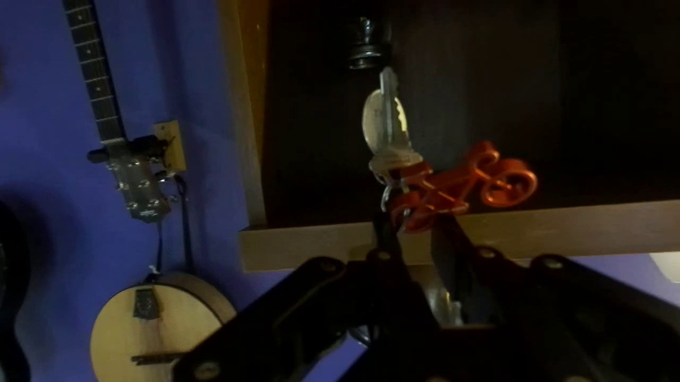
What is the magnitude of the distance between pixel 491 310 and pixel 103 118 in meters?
0.698

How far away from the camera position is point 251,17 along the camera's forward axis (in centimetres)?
32.5

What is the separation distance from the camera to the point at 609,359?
0.106 metres

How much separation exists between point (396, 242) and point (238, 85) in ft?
0.714

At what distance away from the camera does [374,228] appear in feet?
0.521

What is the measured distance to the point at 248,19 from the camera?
12.55 inches

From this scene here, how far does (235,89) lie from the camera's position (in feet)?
1.003

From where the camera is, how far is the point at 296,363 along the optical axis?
103 mm

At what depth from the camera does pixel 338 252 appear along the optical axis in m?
0.272

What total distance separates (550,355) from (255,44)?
0.318m

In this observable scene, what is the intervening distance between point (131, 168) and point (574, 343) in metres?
0.707

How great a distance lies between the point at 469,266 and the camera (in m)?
0.124

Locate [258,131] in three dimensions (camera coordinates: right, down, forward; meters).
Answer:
(-0.068, -0.050, 0.317)

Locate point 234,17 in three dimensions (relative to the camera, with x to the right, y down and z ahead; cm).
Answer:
(-8.2, -13.4, 29.8)

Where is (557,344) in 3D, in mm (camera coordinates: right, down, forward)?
(44, 31, 80)

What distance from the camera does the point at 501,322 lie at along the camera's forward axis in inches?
3.70
